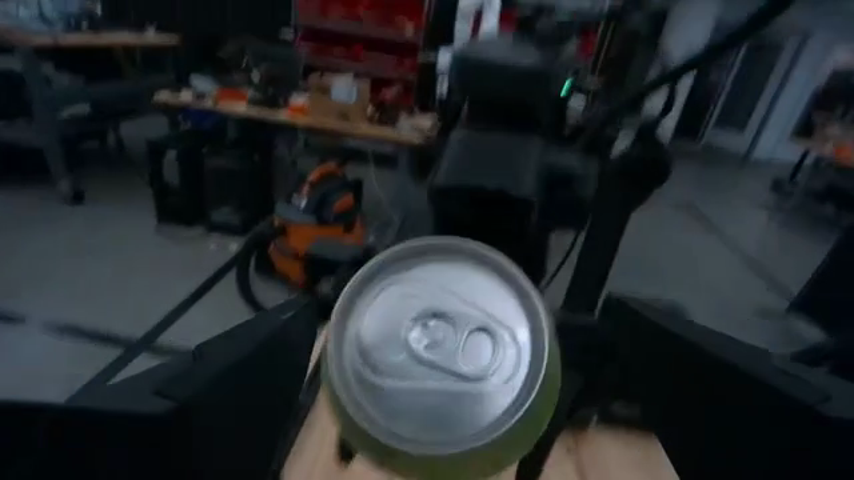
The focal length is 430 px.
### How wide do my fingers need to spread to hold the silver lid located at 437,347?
Approx. 6.2 cm.

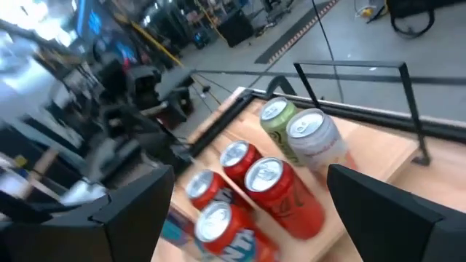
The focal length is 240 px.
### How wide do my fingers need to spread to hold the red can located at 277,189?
Approx. 5.7 cm.

